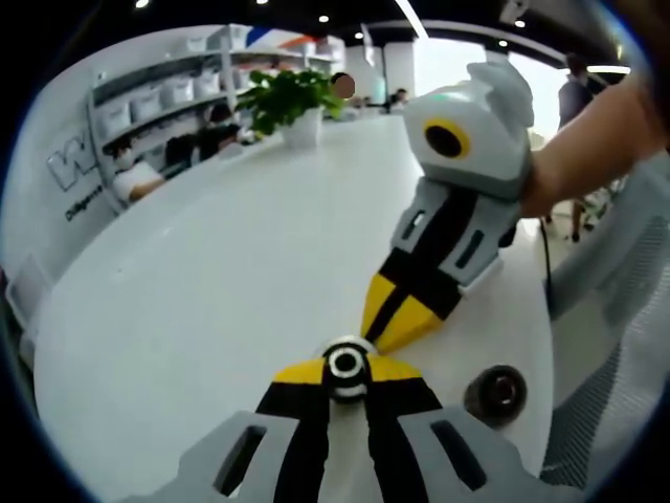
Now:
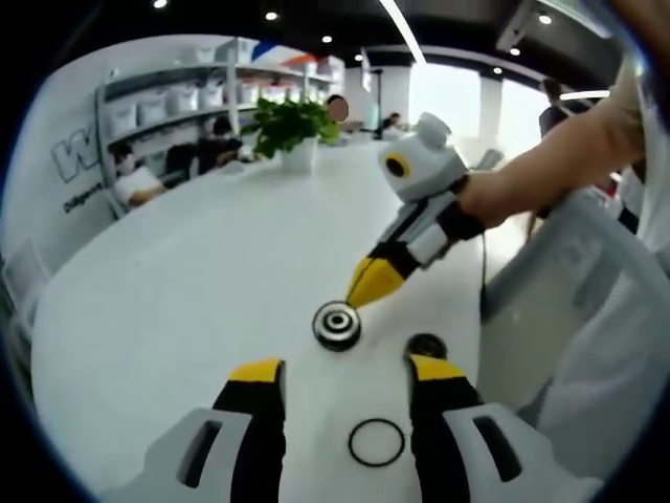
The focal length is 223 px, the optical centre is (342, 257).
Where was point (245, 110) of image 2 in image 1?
[244, 94]
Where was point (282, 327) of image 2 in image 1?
[279, 362]
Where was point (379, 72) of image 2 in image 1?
[382, 46]
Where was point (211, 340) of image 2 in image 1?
[187, 377]
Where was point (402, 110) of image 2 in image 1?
[408, 86]
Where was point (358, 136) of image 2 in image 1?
[365, 111]
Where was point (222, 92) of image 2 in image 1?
[218, 80]
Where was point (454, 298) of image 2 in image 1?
[519, 299]
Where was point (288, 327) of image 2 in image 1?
[289, 362]
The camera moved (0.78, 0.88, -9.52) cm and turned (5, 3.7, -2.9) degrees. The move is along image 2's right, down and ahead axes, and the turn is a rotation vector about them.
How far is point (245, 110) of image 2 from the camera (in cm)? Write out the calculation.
In image 1: (244, 94)
Lens distortion: too large to triangulate
Depth ≈ 209.6 cm
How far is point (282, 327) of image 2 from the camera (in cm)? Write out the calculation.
In image 1: (279, 362)
Lens distortion: too large to triangulate
Depth ≈ 22.8 cm
